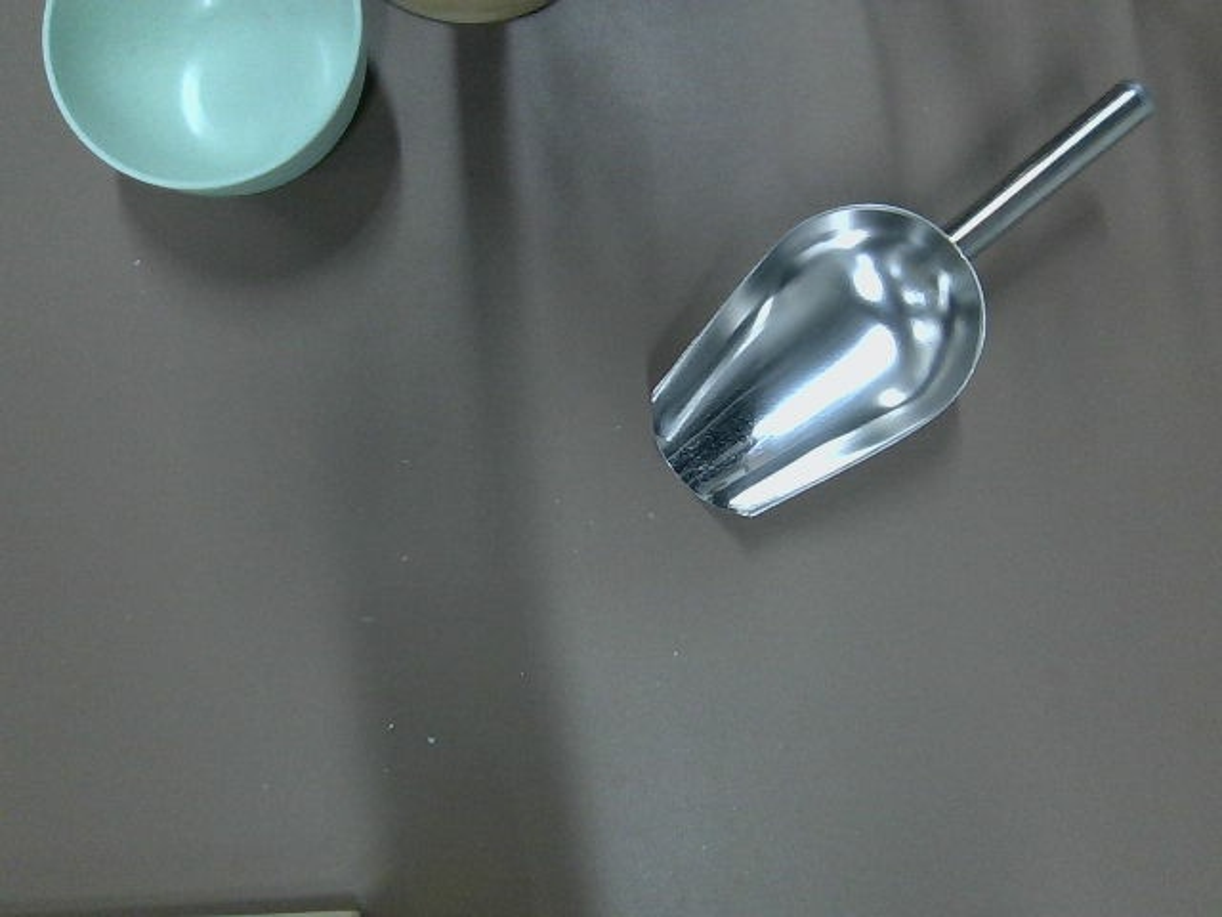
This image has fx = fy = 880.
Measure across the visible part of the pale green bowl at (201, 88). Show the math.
Actual size ≈ 12.4 cm
Edges: (54, 98), (359, 98)
Size in the image = 359 - 54 = 305 px
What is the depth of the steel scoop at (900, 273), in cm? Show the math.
Actual size ≈ 8.3 cm
Edges: (833, 210), (982, 349)
Size in the image = √((982 - 833)² + (349 - 210)²) = 204 px
Distance = focal length · actual size / size in the image = 880 · 8.3 / 204 = 35.8 cm
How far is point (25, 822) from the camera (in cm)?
40.6
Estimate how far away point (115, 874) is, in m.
0.40
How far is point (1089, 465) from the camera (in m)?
0.40
